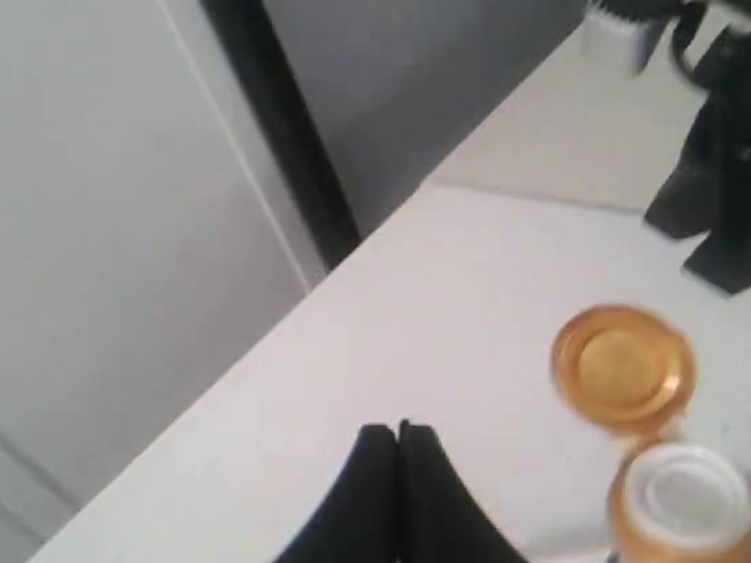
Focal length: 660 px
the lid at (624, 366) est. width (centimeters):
4
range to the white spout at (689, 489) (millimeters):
193
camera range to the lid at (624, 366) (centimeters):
20
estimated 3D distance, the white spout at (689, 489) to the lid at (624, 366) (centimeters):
4
